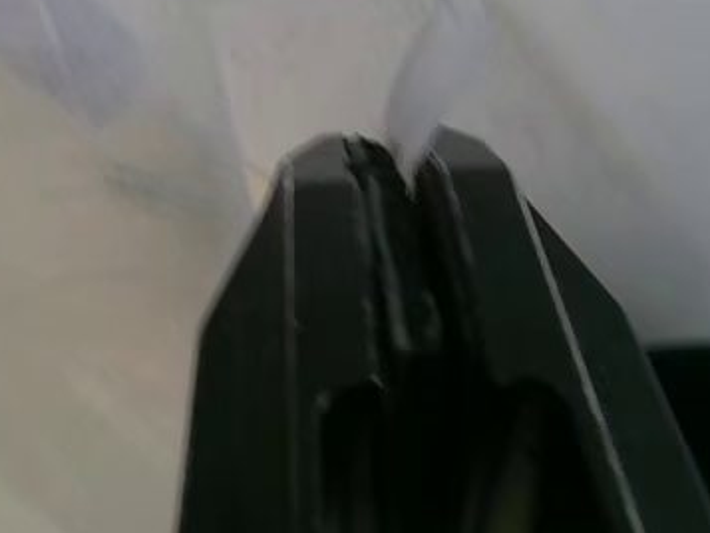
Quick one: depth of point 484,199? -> Maybe 2.8 in.
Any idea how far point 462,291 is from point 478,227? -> Best guess: 0.3 in.
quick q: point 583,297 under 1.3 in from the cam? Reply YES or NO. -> NO
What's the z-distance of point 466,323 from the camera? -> Approximately 2.5 in.
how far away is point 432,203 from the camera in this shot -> Approximately 2.8 in.
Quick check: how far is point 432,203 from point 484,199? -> About 0.2 in apart.
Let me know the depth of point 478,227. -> 2.6 in from the camera.
